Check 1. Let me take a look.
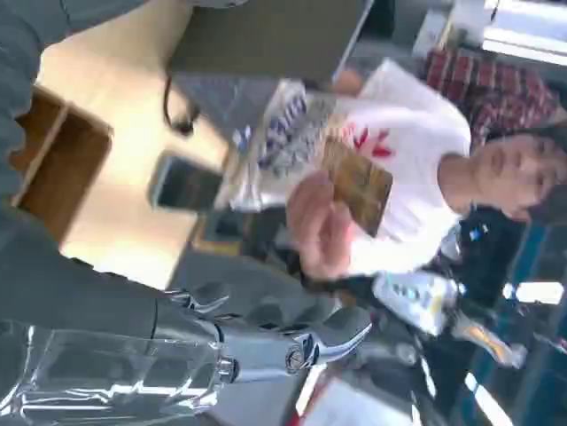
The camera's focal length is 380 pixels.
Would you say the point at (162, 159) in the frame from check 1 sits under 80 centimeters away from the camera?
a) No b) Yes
b)
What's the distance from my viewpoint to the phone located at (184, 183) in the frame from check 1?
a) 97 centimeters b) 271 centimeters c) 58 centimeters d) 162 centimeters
c)
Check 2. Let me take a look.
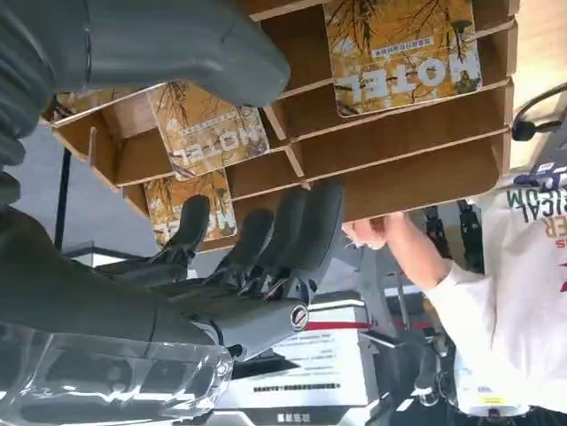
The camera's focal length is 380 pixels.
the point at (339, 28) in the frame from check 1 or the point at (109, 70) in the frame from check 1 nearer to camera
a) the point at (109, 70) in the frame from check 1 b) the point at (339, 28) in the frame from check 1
b)
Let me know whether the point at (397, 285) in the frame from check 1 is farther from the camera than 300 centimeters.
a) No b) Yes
a)
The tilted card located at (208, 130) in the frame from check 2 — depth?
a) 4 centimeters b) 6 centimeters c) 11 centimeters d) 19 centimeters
d)
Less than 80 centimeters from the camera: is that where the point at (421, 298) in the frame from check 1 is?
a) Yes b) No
b)
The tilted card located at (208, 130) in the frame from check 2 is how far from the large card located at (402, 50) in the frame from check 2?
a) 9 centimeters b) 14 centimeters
a)
